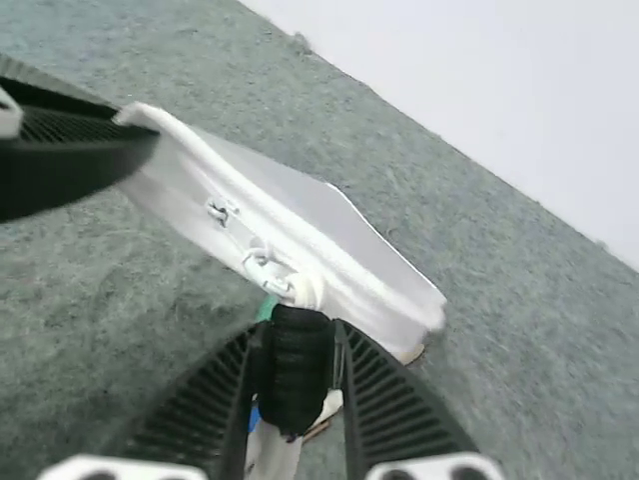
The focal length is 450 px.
Measure how far the spot at pixel (377, 408) and the spot at pixel (45, 316) are from each other. [inches] Roughly is fine. Digits only. -> 9
Is the spot at pixel (602, 100) more than 6 inches from where the picture was taken? -> Yep
For the spot at pixel (99, 113) and the spot at pixel (377, 408), whose distance to the camera is larger? -> spot at pixel (99, 113)
What depth does the camera see the spot at pixel (45, 316) at? [inches] Roughly is fine. Digits only. -> 9
What's the camera depth reading for the spot at pixel (180, 35)? [inches] Roughly is fine. Digits only. -> 18
